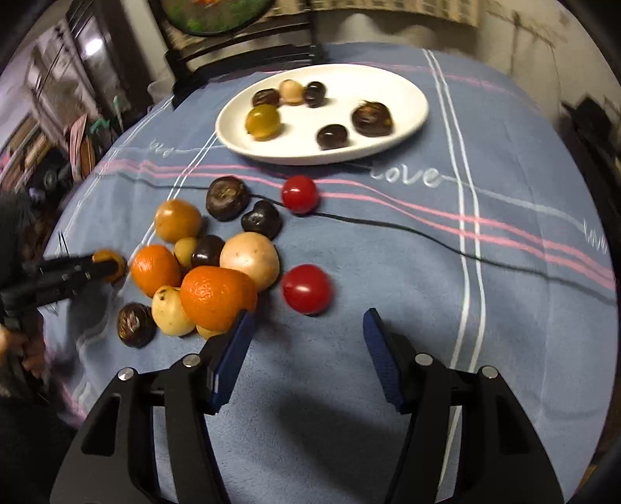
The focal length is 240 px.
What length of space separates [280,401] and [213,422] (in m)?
0.053

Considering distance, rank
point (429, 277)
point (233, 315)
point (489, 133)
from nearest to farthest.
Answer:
point (233, 315) < point (429, 277) < point (489, 133)

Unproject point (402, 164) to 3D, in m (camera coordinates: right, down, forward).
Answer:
(0.089, -0.084, 0.202)

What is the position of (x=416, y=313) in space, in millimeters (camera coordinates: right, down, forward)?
(69, 38, 137)

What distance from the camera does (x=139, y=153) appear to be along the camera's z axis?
0.327 meters

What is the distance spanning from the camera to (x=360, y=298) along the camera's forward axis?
0.497 ft

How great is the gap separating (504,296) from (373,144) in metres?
0.155

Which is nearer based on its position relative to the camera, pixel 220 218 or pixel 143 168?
pixel 220 218

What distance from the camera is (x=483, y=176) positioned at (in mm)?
172

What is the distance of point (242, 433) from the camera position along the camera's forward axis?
117 mm

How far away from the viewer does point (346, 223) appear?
0.591 ft

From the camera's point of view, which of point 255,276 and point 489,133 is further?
point 489,133

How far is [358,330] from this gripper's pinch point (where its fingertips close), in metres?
0.034

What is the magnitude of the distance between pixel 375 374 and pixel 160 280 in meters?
0.164

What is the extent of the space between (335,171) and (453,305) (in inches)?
5.92

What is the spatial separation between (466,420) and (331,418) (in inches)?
3.37

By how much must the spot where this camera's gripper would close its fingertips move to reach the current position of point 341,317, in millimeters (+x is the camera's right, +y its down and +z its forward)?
(20, 5, 18)

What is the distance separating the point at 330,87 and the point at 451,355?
0.363 meters

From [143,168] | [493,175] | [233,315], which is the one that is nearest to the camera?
[233,315]

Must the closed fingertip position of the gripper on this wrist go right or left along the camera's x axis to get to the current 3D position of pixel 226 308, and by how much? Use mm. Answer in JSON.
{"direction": "left", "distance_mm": 44}

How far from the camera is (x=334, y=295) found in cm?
15.6

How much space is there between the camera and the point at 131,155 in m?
0.334

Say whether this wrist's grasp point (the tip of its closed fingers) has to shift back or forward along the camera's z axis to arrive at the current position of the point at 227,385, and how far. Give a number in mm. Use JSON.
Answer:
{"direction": "back", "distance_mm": 57}

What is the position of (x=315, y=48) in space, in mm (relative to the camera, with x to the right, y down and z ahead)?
(14, -375, 316)

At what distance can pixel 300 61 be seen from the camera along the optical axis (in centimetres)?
40.9

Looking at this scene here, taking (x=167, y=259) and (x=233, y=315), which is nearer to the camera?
(x=233, y=315)

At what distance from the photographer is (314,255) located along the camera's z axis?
0.572 ft
